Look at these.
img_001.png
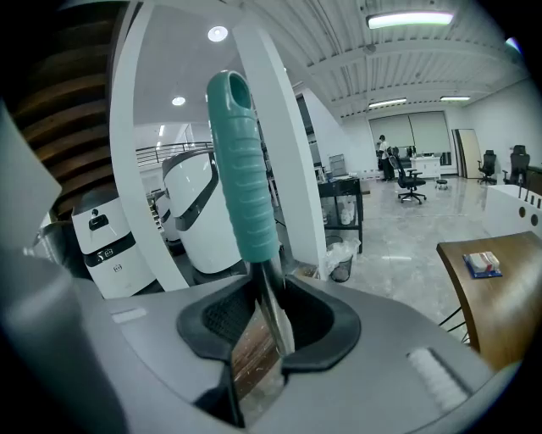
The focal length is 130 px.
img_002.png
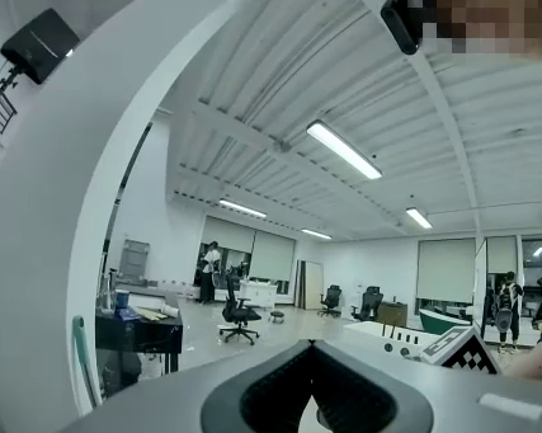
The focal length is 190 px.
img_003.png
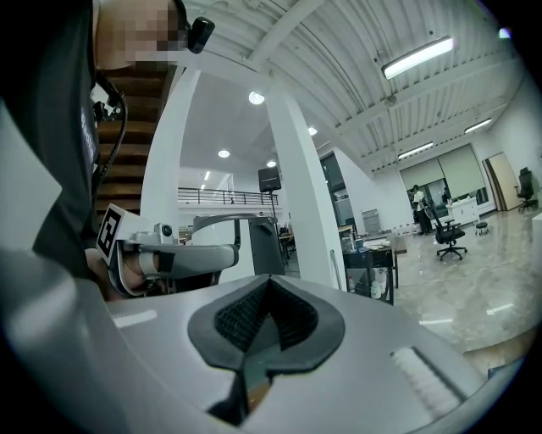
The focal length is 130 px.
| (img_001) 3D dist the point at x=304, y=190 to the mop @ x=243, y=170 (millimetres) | 784 |
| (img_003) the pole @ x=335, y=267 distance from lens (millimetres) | 670 |
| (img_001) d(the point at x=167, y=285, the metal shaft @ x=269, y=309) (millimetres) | 537 |
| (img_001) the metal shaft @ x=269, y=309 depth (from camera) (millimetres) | 88 |
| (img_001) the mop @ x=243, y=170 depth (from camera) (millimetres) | 66 |
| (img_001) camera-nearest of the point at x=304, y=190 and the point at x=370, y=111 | point at x=304, y=190 |
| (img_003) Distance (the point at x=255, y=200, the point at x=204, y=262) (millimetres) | 7565 |
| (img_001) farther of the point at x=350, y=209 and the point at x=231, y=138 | point at x=350, y=209 |
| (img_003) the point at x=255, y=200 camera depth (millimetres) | 7592 |
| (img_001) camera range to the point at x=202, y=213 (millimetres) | 713 |
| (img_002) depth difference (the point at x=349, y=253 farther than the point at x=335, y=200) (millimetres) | 1129 |
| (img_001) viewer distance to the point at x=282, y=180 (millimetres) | 889 |
